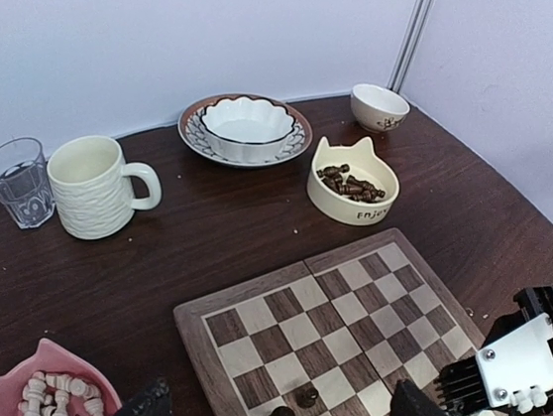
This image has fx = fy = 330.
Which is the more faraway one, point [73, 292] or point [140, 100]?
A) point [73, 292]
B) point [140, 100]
B) point [140, 100]

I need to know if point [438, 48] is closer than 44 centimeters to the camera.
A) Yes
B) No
B) No

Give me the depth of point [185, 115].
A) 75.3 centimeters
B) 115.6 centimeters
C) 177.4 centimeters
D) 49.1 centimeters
D) 49.1 centimeters

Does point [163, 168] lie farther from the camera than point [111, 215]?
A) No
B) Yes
B) Yes

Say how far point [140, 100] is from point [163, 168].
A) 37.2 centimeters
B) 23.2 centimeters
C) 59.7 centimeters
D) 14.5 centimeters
D) 14.5 centimeters

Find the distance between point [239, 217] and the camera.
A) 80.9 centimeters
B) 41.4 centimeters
B) 41.4 centimeters

